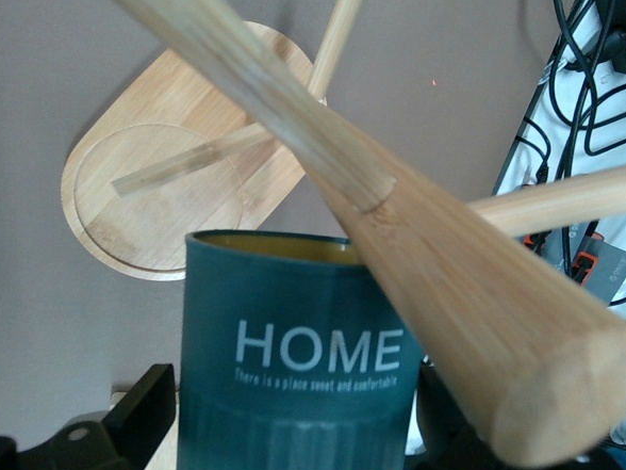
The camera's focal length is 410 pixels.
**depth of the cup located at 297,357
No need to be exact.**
I'd say 0.10 m.

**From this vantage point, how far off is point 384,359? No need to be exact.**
0.10 m.

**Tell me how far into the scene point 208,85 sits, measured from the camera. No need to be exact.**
Depth: 0.29 m.

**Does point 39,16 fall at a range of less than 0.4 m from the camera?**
Yes

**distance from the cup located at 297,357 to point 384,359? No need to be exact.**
Best guess: 0.02 m.

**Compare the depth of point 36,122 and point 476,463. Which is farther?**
Looks like point 36,122.

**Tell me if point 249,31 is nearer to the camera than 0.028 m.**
No

